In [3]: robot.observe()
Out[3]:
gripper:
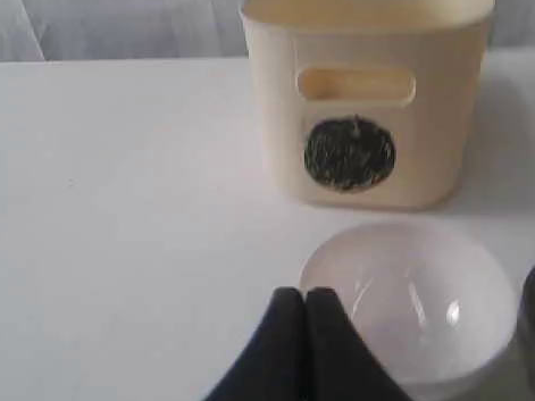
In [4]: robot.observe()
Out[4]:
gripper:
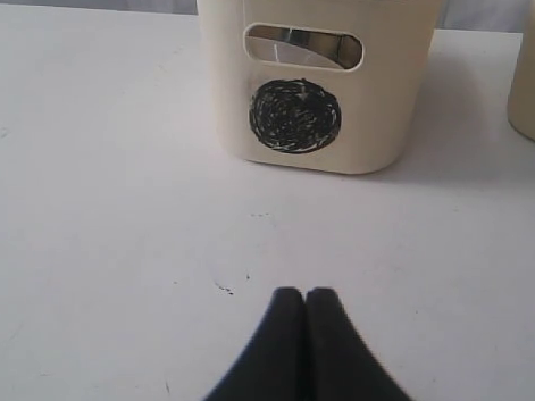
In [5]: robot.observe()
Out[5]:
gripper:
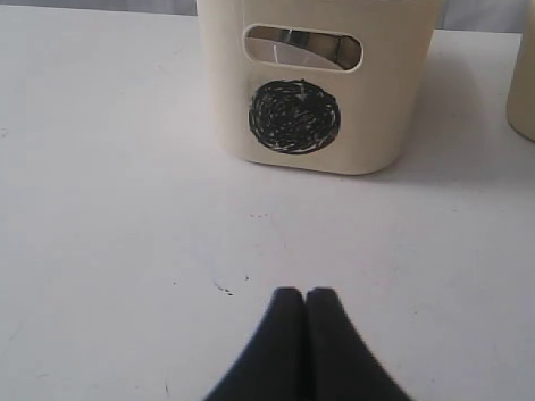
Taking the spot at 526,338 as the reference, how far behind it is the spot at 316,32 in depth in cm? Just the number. 7.1
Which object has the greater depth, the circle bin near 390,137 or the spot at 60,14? spot at 60,14
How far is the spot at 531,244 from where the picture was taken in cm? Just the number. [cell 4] 37.2
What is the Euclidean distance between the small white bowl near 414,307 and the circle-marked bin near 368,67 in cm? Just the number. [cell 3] 15.5
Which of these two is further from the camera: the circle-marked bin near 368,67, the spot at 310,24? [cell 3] spot at 310,24
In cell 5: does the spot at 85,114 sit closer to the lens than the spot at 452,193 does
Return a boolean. false
